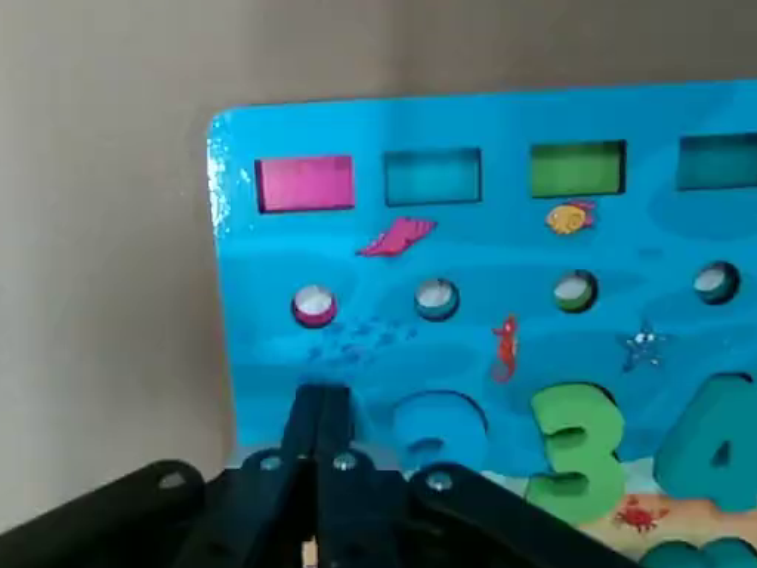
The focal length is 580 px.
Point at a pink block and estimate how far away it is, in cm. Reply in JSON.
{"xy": [290, 184], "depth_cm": 13.5}
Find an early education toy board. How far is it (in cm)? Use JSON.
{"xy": [559, 289], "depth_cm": 14.0}
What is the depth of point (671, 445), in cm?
14.5
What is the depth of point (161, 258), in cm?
15.7
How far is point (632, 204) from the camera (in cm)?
13.5
